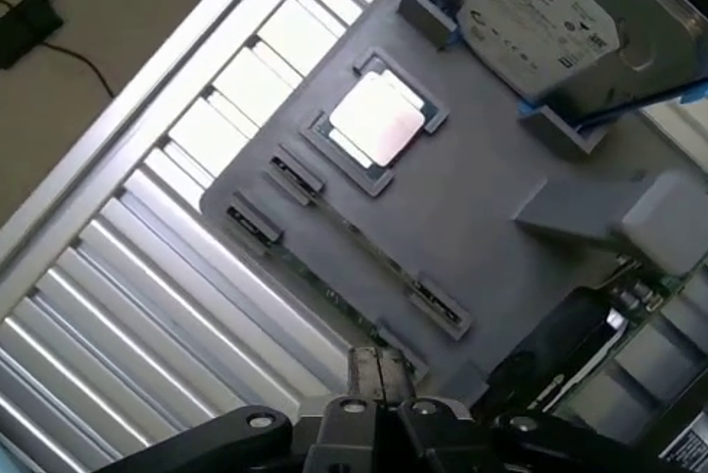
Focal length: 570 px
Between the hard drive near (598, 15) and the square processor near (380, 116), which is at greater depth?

The square processor

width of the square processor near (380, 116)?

1.6 inches

